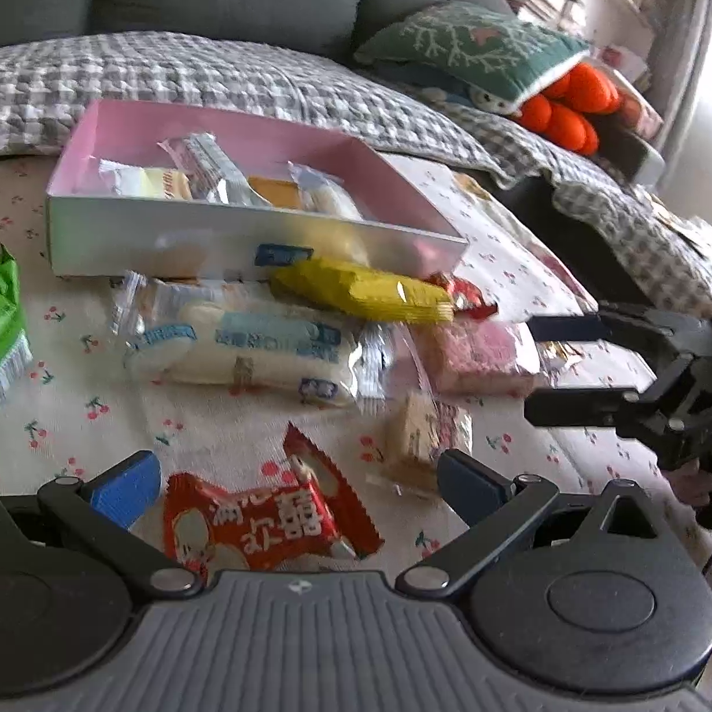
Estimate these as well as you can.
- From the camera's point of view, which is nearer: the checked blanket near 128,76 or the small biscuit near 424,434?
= small biscuit
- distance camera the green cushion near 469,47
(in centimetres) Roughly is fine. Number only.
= 62
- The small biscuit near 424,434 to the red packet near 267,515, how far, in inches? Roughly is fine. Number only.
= 3
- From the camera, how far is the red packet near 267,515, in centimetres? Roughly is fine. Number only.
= 12
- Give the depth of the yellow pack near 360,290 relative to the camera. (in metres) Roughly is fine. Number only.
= 0.17
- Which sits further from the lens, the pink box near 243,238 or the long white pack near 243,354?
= pink box
